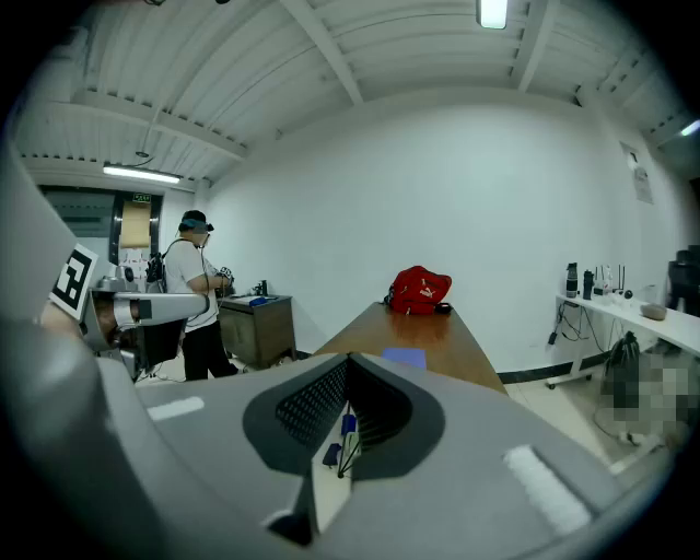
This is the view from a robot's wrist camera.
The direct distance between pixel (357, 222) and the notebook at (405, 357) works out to 1.1 meters.
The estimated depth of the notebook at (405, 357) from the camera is 0.5 meters.
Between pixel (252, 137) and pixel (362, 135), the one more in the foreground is pixel (362, 135).
